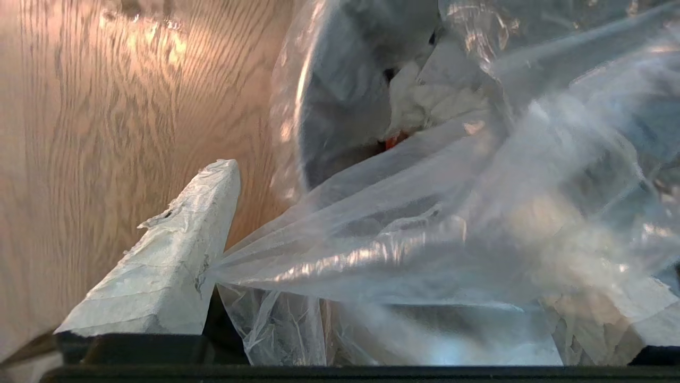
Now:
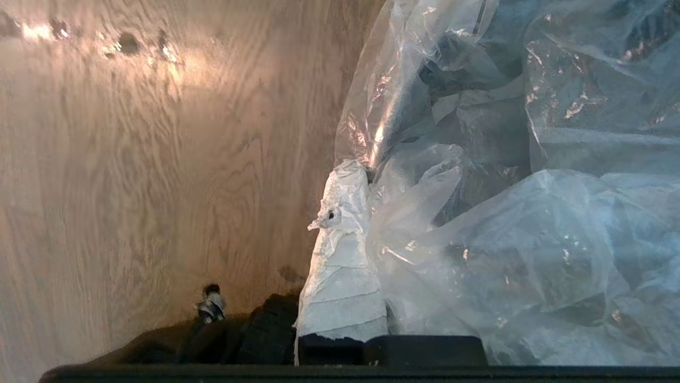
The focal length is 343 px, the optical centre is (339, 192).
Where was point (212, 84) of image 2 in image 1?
[215, 56]
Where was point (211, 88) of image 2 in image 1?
[213, 59]
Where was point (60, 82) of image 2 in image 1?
[56, 41]
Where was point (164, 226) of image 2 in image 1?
[154, 195]
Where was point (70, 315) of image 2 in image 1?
[47, 283]
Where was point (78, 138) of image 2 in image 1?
[71, 100]
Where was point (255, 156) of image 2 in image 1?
[252, 130]
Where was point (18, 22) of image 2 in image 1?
out of view
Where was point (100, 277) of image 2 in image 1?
[82, 245]
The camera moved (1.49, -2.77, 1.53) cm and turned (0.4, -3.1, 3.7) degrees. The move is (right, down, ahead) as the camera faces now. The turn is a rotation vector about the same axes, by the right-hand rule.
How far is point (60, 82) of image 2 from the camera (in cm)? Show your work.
Match in image 1: (56, 41)
Lens distortion: small
Without the rotation = (56, 41) rotated by (-0.4, 3.1, -3.7) degrees = (78, 67)
Parallax in x = 78 − 60 = 18 px
Pixels from centre = 78 − 339 = -261 px
Depth = (focal length × move right − pixels from centre × move ahead) / parallax = (343 × 1.49 − (-261) × 1.53) / 18 = (511.07 − (-399.33)) / 18 = 910.4 / 18 = 50.6 cm
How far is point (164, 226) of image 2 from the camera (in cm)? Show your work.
Match in image 1: (154, 195)
Lens distortion: small
Without the rotation = (154, 195) rotated by (-0.4, 3.1, -3.7) degrees = (178, 208)
Parallax in y = 208 − 226 = -18 px
Pixels from centre = 208 − 192 = 16 px
Depth = (focal length × move down − pixels from centre × move ahead) / parallax = (343 × (-2.77) − 16 × 1.53) / (-18) = (-950.11 − 24.48) / (-18) = -974.59 / (-18) = 54.1 cm
